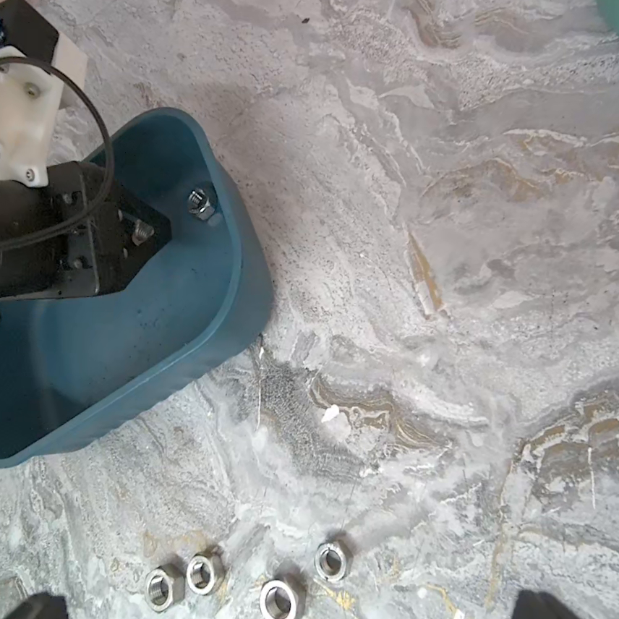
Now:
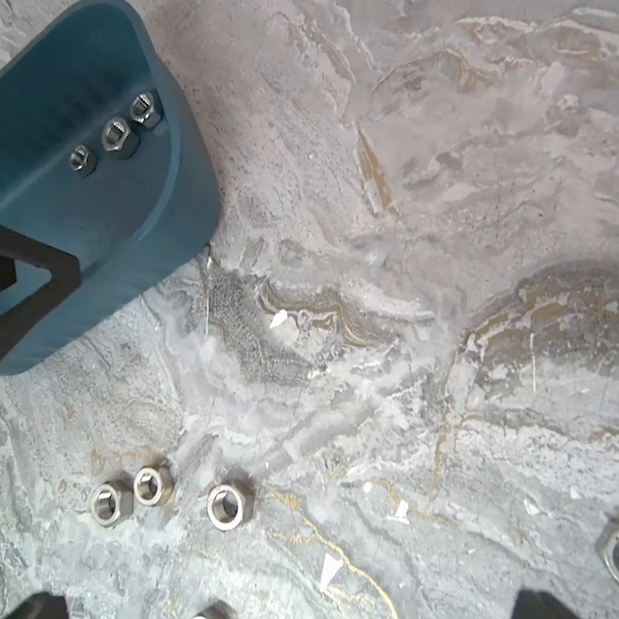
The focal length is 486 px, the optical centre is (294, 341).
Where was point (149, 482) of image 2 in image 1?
[201, 570]
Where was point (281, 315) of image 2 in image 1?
[333, 410]
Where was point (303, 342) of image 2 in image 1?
[355, 439]
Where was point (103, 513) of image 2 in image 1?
[156, 598]
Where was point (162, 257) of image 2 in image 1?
[219, 346]
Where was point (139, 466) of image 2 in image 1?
[191, 552]
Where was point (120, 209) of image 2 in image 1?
[175, 296]
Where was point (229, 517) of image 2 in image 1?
[282, 614]
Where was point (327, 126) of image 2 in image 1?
[378, 227]
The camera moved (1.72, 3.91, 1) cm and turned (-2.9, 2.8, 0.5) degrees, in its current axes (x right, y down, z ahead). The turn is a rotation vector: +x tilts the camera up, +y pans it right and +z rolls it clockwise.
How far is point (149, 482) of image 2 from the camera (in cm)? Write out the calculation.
In image 1: (201, 570)
Lens distortion: small, but non-square pixels can throw off triangulation
Depth by eye ≈ 30.6 cm
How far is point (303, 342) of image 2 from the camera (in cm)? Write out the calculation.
In image 1: (355, 439)
Lens distortion: small, but non-square pixels can throw off triangulation
Depth by eye ≈ 28.3 cm
